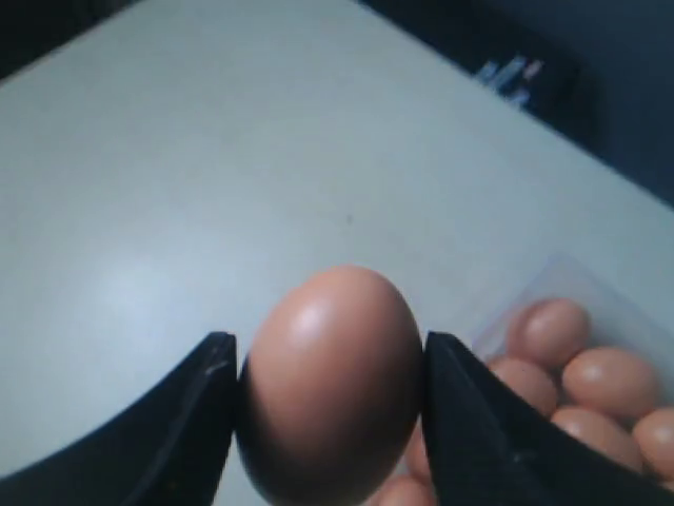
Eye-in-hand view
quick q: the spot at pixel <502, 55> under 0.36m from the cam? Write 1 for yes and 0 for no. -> 0
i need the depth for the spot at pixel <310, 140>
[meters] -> 0.504m.
